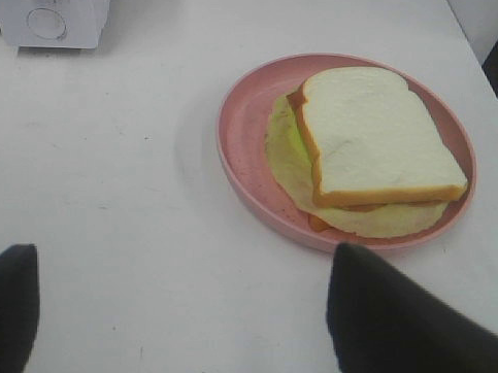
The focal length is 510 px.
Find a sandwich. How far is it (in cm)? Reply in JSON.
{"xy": [358, 156], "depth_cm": 38.8}
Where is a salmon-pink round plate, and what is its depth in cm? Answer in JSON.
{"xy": [245, 109], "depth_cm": 47.2}
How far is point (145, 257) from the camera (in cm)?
38.9
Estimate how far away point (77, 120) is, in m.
0.477
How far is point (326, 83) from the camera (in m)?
0.439
